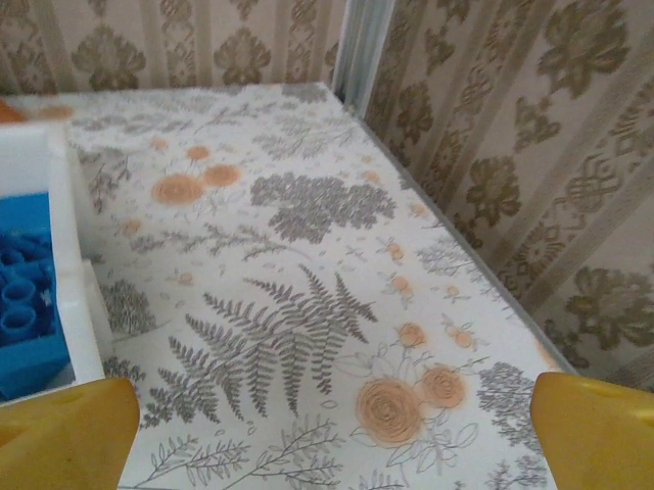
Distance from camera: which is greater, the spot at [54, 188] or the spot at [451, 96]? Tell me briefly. The spot at [451, 96], it's more distant.
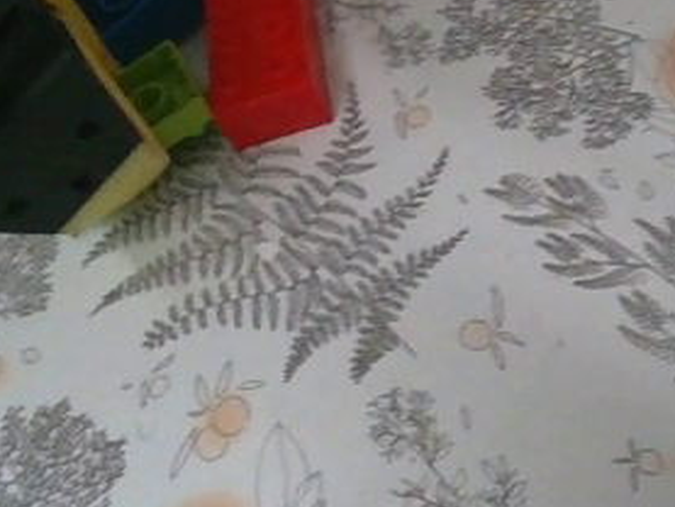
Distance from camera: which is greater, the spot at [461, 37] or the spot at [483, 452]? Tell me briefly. The spot at [461, 37], it's more distant.
